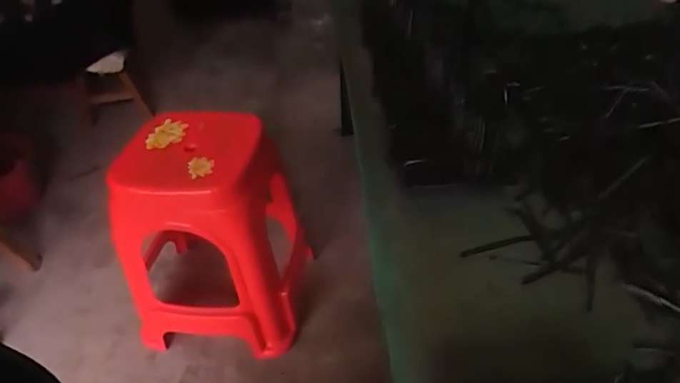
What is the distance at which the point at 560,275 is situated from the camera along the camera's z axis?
0.59 m

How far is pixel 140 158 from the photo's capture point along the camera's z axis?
3.573ft

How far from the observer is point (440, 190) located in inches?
25.75

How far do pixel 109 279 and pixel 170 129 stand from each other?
0.50 m

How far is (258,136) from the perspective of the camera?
120.4 centimetres

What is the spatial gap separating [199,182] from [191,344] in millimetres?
477

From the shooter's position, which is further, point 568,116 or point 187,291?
point 187,291

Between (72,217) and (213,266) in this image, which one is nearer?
(213,266)

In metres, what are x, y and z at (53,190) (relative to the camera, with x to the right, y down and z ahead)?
(-0.989, -0.004, 1.757)

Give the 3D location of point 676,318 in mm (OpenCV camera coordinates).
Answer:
(347, 131, 525)

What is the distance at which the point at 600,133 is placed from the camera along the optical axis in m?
0.74

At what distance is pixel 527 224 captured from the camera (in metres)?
0.64

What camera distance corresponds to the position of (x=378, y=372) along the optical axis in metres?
1.13

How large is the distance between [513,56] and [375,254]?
0.50m

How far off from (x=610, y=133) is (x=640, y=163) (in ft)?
0.30

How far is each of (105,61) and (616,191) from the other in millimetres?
1760

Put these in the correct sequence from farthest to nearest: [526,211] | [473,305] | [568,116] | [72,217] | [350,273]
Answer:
[72,217] > [350,273] > [568,116] > [526,211] > [473,305]

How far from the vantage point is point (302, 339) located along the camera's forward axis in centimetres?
131.7

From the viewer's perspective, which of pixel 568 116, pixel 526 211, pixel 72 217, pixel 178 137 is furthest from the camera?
pixel 72 217

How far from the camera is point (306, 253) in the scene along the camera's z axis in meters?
1.46

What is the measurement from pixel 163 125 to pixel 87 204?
0.74 metres

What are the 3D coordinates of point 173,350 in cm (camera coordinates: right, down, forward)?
(-40.8, 39.1, 124.9)

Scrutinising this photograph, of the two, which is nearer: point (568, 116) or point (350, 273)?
point (568, 116)
